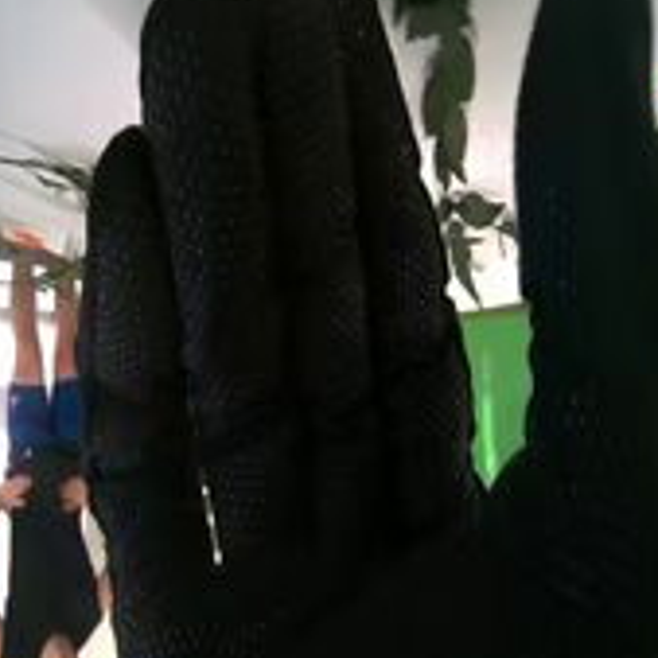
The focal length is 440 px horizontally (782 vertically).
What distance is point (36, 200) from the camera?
0.626 ft

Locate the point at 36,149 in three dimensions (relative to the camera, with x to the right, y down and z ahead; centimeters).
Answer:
(-10.5, -3.6, 15.7)

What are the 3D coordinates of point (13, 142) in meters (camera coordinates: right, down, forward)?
(-0.111, -0.037, 0.154)

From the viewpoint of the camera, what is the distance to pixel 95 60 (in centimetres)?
12.1

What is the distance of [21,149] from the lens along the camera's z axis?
0.157 m

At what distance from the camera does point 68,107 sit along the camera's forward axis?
0.452ft

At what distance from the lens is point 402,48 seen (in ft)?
0.401

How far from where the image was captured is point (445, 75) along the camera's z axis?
12.6cm

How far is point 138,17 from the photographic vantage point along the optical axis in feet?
0.360

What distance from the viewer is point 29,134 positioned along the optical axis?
0.150 metres

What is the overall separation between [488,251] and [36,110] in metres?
0.233

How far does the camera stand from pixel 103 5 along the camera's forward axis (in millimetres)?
107

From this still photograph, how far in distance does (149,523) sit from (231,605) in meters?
0.016

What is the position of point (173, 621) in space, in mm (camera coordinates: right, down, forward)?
(-26, 27, 74)
